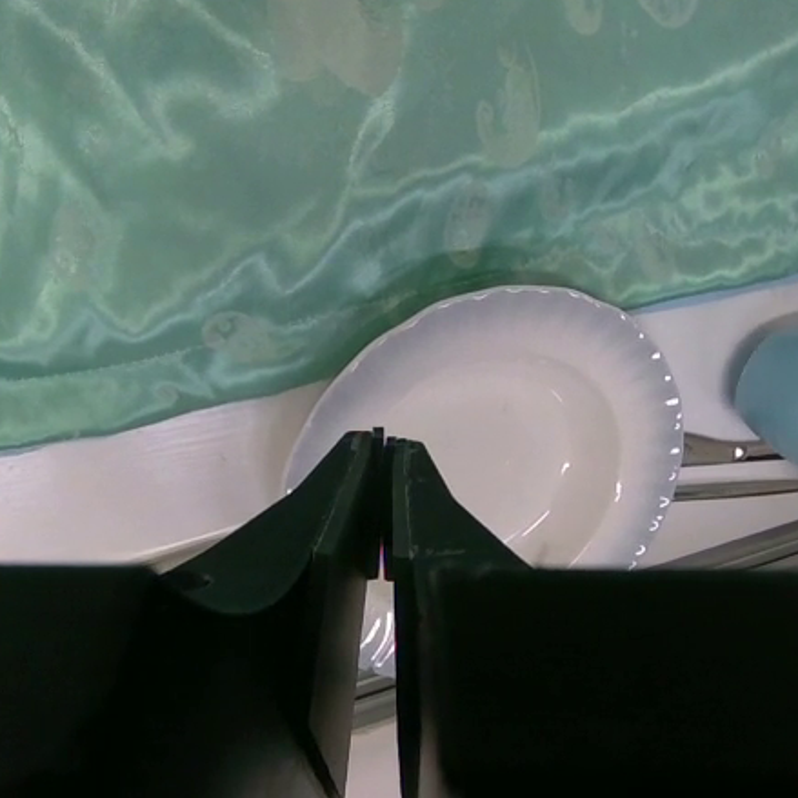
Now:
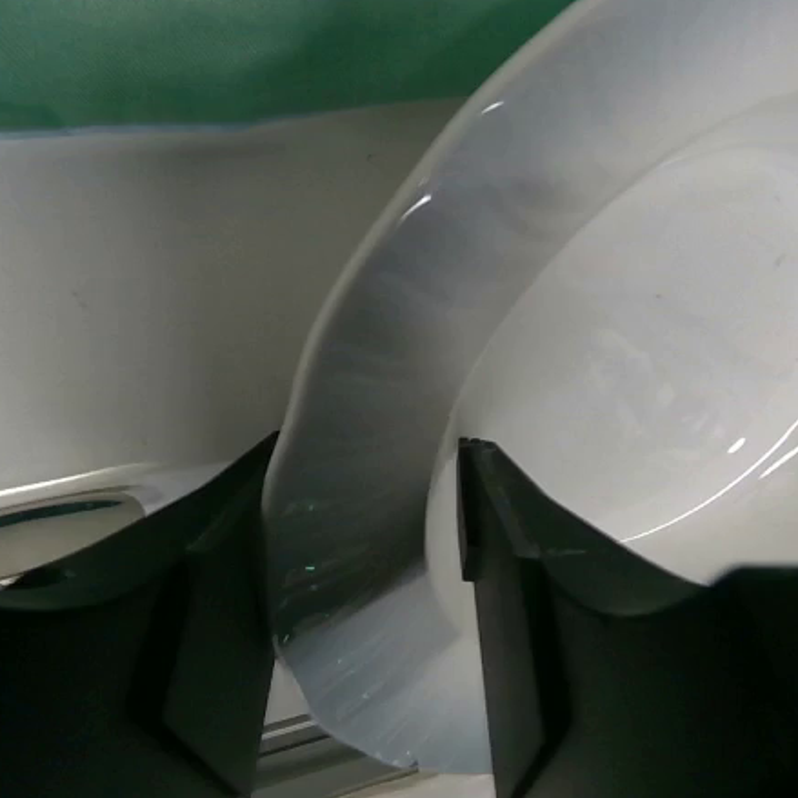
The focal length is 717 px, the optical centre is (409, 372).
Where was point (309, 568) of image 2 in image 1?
moved
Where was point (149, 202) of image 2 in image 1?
[246, 423]
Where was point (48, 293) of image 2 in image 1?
[212, 459]
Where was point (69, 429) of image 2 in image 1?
[219, 511]
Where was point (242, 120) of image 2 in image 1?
[276, 393]
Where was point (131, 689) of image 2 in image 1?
on the gripper
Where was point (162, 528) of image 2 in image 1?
on the gripper
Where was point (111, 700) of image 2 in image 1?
on the gripper
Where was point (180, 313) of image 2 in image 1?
[259, 461]
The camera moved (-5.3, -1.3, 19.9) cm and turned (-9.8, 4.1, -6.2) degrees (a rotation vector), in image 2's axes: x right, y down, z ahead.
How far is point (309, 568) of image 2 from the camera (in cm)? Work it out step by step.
Match in image 1: it moved, so can't triangulate
Estimated depth: about 12.0 cm
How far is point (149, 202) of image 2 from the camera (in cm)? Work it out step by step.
Match in image 1: (246, 423)
Lens distortion: small
Without the rotation = (246, 423) rotated by (9.8, -4.1, 6.2) degrees = (192, 279)
Parallax in y = 279 - 202 = 77 px
Pixels from centre = 279 - 372 = -93 px
Depth = (focal length * move down - pixels from centre * move ahead) / parallax = (717 * (-1.3) - (-93) * 19.9) / 77 = (-932.1 - (-1850.7)) / 77 = 918.6 / 77 = 11.9 cm
